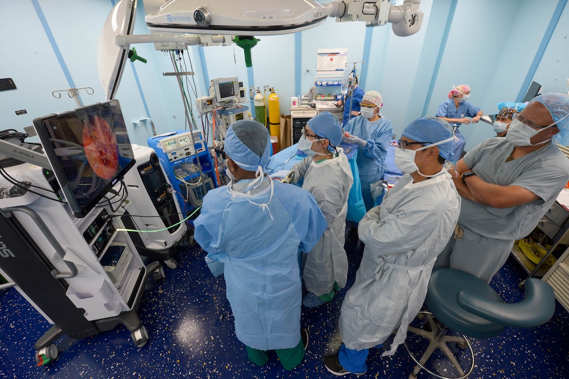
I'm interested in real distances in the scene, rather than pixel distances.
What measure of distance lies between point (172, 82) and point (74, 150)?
408 cm

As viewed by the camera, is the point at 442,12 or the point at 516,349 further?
the point at 442,12

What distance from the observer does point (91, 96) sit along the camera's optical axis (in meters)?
3.19

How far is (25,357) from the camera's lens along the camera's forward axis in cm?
164

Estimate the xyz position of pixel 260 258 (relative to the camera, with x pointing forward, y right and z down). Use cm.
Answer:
(112, -12, 34)

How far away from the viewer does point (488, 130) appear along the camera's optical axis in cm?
389

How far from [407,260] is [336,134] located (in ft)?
2.79

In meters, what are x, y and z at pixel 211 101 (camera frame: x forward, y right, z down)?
(2.26, -0.71, -0.85)

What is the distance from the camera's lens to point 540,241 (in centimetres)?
207

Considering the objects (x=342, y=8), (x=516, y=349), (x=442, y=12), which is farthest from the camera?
(x=442, y=12)

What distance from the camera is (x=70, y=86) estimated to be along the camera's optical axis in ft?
9.68

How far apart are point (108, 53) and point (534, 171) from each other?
7.21ft

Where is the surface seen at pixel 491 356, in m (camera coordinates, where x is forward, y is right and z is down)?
(1.57, 1.40, 1.12)

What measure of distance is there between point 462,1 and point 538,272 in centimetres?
376

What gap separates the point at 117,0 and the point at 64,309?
4282 millimetres

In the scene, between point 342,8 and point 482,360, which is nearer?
point 342,8

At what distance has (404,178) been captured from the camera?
1.27m

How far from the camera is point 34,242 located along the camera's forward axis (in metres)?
1.28

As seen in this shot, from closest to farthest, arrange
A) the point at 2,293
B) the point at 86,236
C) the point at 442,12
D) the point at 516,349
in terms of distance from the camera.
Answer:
the point at 86,236 → the point at 516,349 → the point at 2,293 → the point at 442,12

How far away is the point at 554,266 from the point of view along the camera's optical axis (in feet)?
5.98

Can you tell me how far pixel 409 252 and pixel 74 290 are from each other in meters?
1.99

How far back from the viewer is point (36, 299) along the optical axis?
1.45 m
